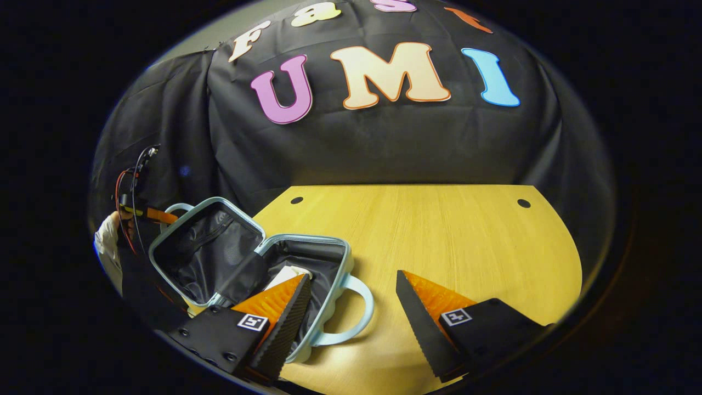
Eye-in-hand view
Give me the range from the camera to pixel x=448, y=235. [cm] It's 40.9 cm away.
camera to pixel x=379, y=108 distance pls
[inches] Roughly 21.0 in.
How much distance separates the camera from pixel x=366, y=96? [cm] I'd estimate 51.4 cm.
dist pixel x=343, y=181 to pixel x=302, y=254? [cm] It comes to 44.6 cm.
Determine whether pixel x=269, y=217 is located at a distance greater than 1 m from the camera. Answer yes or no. No.
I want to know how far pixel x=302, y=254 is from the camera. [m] Around 0.395 m.
